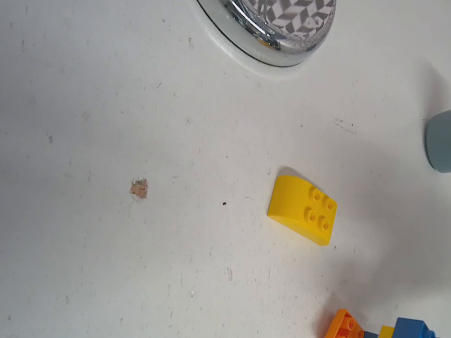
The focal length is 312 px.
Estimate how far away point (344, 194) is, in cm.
30.8
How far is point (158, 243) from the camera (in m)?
0.189
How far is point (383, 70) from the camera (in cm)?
36.9
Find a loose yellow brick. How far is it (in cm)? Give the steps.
Pixel: (301, 211)
Edge pixels: (292, 229), (316, 187)
Apparent size = sqrt((316 - 292)**2 + (229 - 187)**2) = 48 px
Physical size ~ 3.6 cm
Depth = focal length * physical size / apparent size = 312 * 3.6 / 48 = 23.4 cm
